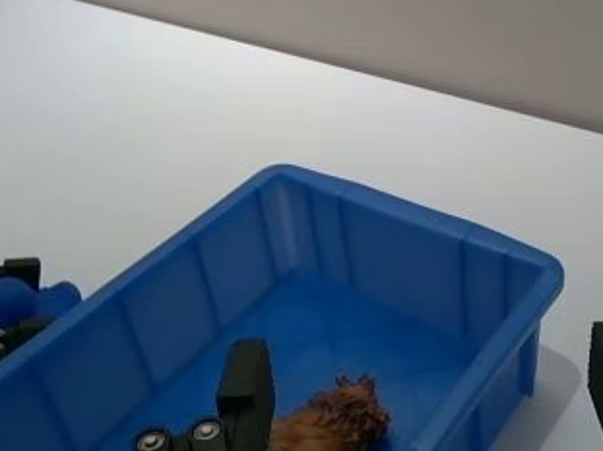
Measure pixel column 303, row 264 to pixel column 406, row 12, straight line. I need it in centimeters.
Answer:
roughly 25.9 centimeters
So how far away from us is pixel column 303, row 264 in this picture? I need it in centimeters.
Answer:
Looks like 45.6 centimeters.
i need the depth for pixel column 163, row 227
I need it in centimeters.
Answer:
Around 52.9 centimeters.
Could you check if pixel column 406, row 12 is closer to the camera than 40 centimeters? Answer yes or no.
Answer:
No.
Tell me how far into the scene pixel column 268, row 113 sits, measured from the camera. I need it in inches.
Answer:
Its depth is about 24.6 inches.
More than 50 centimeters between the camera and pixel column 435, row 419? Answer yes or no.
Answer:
No.
